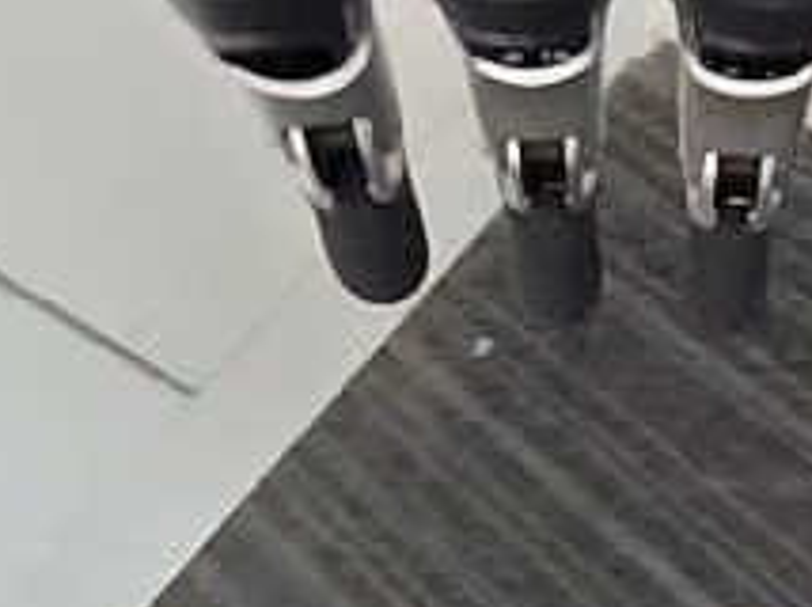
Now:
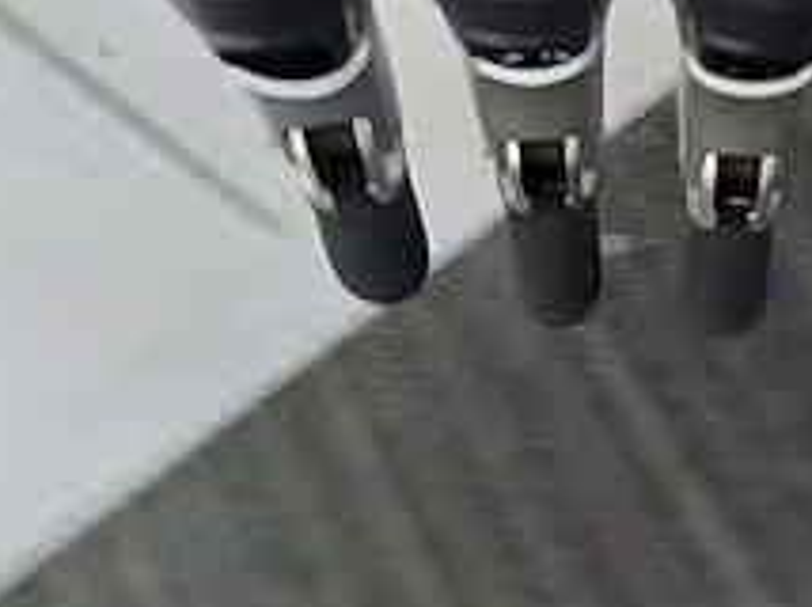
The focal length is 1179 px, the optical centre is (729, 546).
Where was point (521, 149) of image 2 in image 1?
on the gripper
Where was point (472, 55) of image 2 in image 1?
on the gripper
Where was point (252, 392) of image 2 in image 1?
[180, 554]
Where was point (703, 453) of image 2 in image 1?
[610, 484]
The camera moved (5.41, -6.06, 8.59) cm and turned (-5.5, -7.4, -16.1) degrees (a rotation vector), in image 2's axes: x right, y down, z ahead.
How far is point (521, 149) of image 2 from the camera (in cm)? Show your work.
Same point in image 1: it moves with the camera, so can't triangulate
Estimated depth ≈ 15.7 cm
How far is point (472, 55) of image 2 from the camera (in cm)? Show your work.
Same point in image 1: it moves with the camera, so can't triangulate
Estimated depth ≈ 13.7 cm
